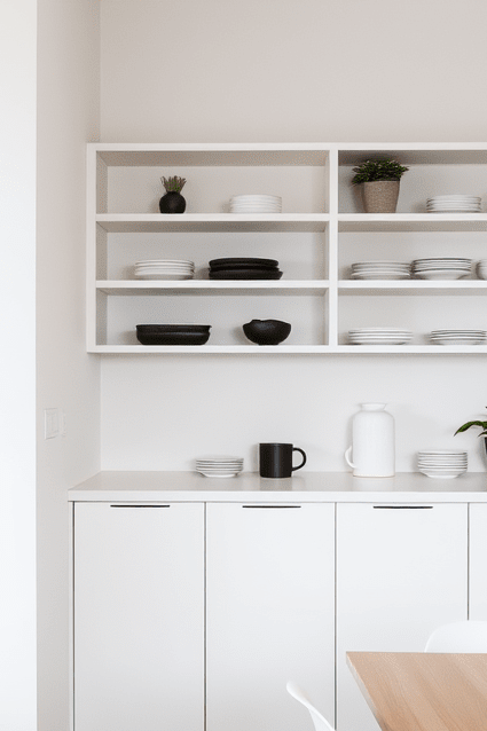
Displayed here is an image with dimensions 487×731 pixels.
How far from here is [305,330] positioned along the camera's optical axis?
15.2 ft

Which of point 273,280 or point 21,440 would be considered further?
point 273,280

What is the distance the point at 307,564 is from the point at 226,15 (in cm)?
220

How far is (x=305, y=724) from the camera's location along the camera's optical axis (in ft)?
13.3

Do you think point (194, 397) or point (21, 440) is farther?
point (194, 397)

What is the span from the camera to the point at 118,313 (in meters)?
4.62

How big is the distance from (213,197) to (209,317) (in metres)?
0.48

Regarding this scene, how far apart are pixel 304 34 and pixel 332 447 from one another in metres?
1.65

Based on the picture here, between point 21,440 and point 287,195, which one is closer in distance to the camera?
point 21,440

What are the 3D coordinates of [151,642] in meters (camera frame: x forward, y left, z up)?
(4.00, 0.32, -0.98)

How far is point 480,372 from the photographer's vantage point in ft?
15.3

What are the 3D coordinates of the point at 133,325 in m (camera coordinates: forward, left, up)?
(4.63, 0.45, 0.16)

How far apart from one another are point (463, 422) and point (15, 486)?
1962 mm

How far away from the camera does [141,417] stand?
4641 millimetres

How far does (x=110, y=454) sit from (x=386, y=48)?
1953 mm

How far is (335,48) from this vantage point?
4654 mm

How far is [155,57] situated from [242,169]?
0.57m

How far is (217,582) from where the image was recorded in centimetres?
402

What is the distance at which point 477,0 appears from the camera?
469 cm

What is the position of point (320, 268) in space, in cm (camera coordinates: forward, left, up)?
(461, -30, 38)

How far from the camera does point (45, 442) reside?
3.60 metres
